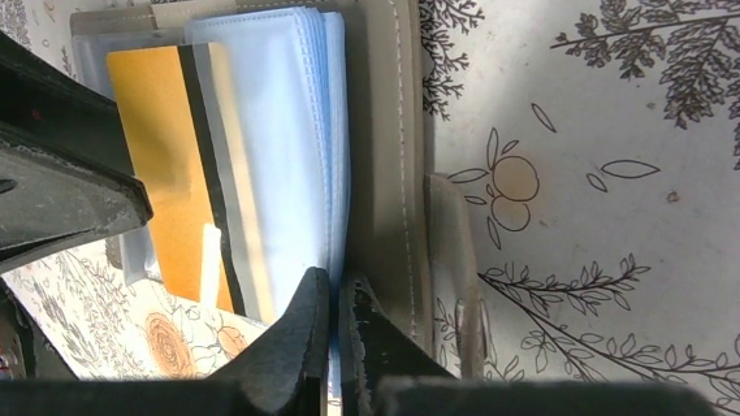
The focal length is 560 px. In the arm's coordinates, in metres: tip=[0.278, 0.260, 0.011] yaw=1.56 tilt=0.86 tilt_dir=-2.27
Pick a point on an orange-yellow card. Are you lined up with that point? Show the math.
Orange-yellow card: pixel (154, 151)
Where the gripper would land if it went straight down: (356, 267)
Gap right in the picture ≈ -0.066 m
Gap up in the picture ≈ 0.025 m
Picture right, in the arm's axes = (cos(yaw), sin(yaw)) = (cos(1.56), sin(1.56)) = (0.011, 1.000)
Picture up, in the arm's axes = (-sin(yaw), cos(yaw)) = (-1.000, 0.011)
Move = gap right * picture right + gap up * picture up = -0.066 * (0.011, 1.000) + 0.025 * (-1.000, 0.011) = (-0.026, -0.066) m
New position = tip + move = (0.278, 0.260) + (-0.026, -0.066) = (0.252, 0.194) m
Distance to move = sqrt((-0.026)^2 + (-0.066)^2) = 0.071 m
Lined up (within 0.02 m)? 0.071 >= 0.02, so no
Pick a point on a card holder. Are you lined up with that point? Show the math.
Card holder: pixel (405, 125)
Where the gripper would land if it went straight down: (356, 267)
Gap right in the picture ≈ 0.019 m
Gap up in the picture ≈ 0.043 m
Picture right, in the arm's axes = (cos(yaw), sin(yaw)) = (cos(1.56), sin(1.56)) = (0.011, 1.000)
Picture up, in the arm's axes = (-sin(yaw), cos(yaw)) = (-1.000, 0.011)
Move = gap right * picture right + gap up * picture up = 0.019 * (0.011, 1.000) + 0.043 * (-1.000, 0.011) = (-0.043, 0.019) m
New position = tip + move = (0.278, 0.260) + (-0.043, 0.019) = (0.235, 0.279) m
Distance to move = sqrt((-0.043)^2 + 0.019^2) = 0.047 m
Lined up (within 0.02 m)? 0.047 >= 0.02, so no
